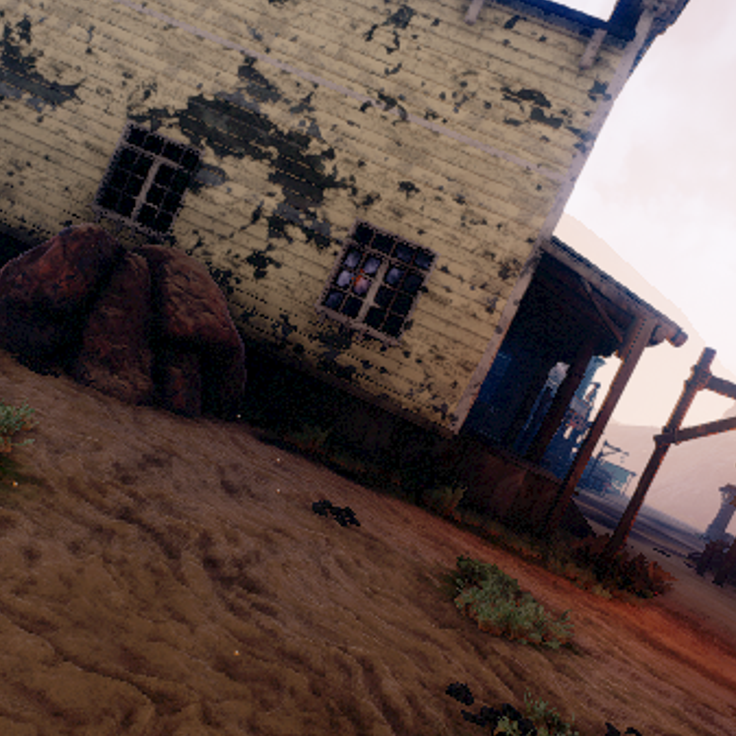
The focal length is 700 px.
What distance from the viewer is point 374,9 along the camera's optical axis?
35.5ft

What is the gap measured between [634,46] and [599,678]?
8.85m

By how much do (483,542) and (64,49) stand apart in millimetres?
9986

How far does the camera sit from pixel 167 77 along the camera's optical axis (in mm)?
11067

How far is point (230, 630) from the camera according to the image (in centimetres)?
332

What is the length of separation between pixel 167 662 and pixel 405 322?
8224mm

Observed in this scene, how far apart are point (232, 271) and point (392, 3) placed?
4.67m

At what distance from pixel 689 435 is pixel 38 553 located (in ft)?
26.1

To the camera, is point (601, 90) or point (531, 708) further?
point (601, 90)

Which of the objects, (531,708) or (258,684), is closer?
(258,684)

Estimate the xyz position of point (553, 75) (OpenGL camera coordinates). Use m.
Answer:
(2.65, 4.22, -10.59)

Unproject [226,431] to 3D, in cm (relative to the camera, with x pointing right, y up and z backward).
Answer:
(-172, -77, -821)

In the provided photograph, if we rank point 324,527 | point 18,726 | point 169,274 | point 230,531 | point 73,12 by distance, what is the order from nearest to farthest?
1. point 18,726
2. point 230,531
3. point 324,527
4. point 169,274
5. point 73,12

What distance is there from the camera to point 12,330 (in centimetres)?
728

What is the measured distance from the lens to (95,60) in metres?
11.2

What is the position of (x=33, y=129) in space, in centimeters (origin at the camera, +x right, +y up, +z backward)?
(-547, 386, -1122)

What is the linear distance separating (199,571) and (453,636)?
6.19 ft

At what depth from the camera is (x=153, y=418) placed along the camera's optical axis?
7100 mm

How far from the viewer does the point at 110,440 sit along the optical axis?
558 centimetres

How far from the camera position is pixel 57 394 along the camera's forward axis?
6.26 metres

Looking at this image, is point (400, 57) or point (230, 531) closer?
point (230, 531)

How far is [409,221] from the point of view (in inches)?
421

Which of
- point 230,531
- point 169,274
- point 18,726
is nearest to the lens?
point 18,726
